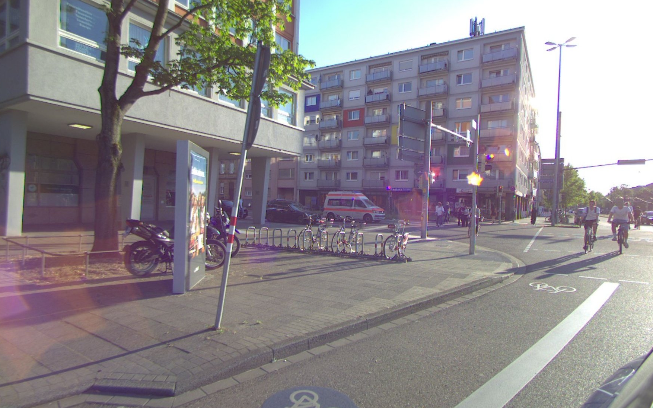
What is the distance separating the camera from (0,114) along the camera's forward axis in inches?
475

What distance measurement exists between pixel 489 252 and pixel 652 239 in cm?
1127

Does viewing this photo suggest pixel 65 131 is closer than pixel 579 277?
No

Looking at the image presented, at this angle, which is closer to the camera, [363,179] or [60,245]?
[60,245]

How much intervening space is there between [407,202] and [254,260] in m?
44.4

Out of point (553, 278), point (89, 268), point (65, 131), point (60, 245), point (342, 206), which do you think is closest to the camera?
point (89, 268)

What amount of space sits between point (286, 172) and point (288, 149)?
38.9m

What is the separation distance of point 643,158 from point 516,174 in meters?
10.6

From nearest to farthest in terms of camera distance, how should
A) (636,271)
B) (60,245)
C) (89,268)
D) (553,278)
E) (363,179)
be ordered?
(89,268) → (553,278) → (636,271) → (60,245) → (363,179)

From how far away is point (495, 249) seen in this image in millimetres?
13149

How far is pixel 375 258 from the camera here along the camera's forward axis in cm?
994

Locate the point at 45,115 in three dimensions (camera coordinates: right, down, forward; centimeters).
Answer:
(-976, -297, 1246)

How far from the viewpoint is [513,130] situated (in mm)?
42725

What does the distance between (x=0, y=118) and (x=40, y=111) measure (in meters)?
1.60

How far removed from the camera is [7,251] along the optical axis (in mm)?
8738

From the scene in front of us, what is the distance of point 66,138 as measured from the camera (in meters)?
16.9

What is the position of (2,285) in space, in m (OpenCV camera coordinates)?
(-5.09, 1.23, 5.61)

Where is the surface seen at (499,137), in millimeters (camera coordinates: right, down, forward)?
(19537, -7288, 42807)

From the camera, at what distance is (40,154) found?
16042 mm

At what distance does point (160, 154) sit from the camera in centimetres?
2089

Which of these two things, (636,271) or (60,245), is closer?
(636,271)

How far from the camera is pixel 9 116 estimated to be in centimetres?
1161

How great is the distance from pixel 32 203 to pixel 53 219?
1.06 m
